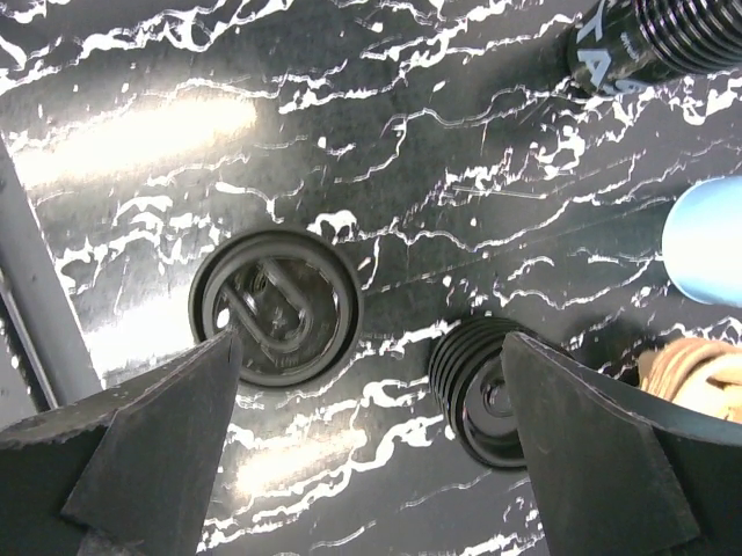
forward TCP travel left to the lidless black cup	20.3 cm
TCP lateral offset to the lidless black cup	right by 15.7 cm
